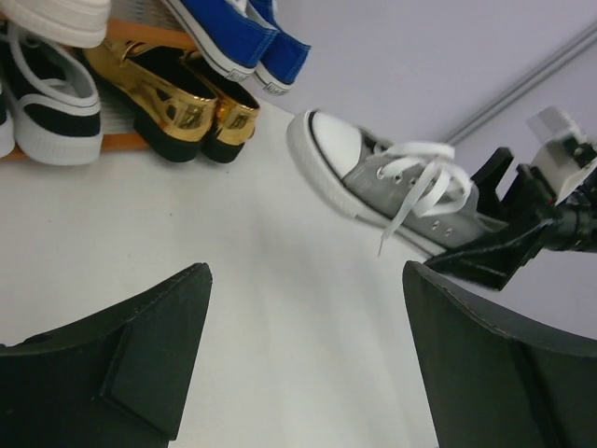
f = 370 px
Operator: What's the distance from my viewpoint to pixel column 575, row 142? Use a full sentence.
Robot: Pixel column 575, row 142 lies at roughly 11.5in from the camera.
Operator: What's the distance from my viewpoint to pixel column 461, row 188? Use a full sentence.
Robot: Pixel column 461, row 188 lies at roughly 11.8in from the camera.
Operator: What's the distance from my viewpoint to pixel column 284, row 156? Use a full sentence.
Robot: Pixel column 284, row 156 lies at roughly 28.9in from the camera.
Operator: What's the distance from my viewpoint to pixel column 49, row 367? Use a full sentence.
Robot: Pixel column 49, row 367 lies at roughly 2.3in from the camera.
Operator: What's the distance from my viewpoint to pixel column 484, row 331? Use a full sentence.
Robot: Pixel column 484, row 331 lies at roughly 3.1in from the camera.
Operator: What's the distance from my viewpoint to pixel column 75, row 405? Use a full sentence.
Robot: Pixel column 75, row 405 lies at roughly 2.6in from the camera.
